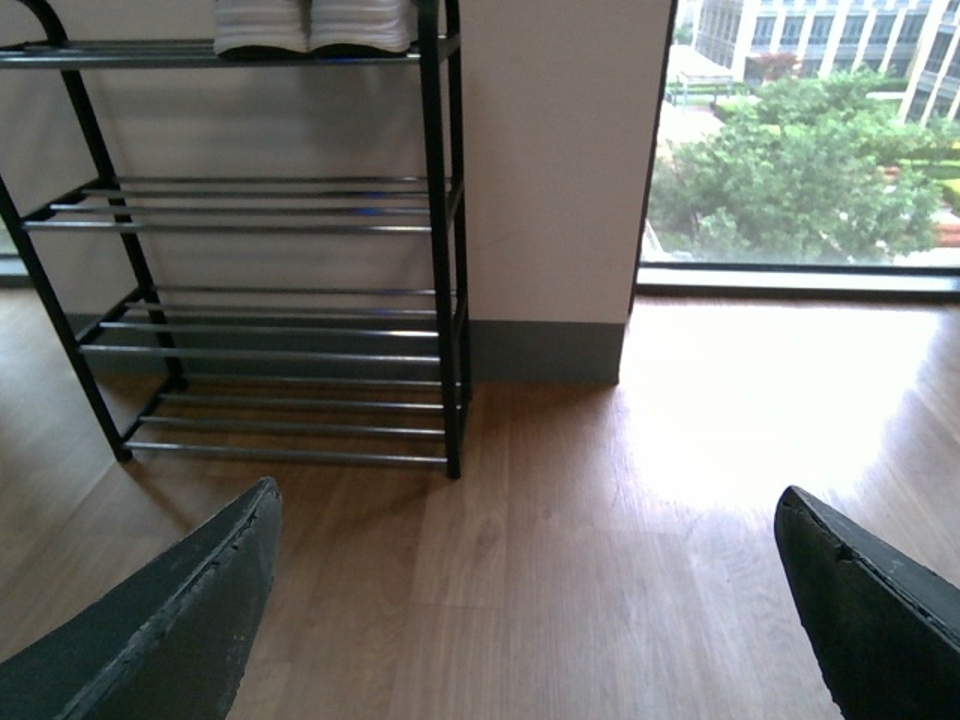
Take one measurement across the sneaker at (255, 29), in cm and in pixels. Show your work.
Actual span ≈ 8.1 cm
Edges: (216, 29), (305, 29)
Apparent span = 305 - 216 = 89 px
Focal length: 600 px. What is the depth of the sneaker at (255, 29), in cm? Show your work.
Distance = focal length × actual span / apparent span = 600 × 8.1 / 89 = 54.6 cm
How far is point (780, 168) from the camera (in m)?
1.159
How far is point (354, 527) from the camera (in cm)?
74.9
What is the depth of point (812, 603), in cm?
8.8
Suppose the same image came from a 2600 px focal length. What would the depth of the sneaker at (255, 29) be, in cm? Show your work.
Distance = focal length × actual span / apparent span = 2600 × 8.1 / 89 = 236.6 cm
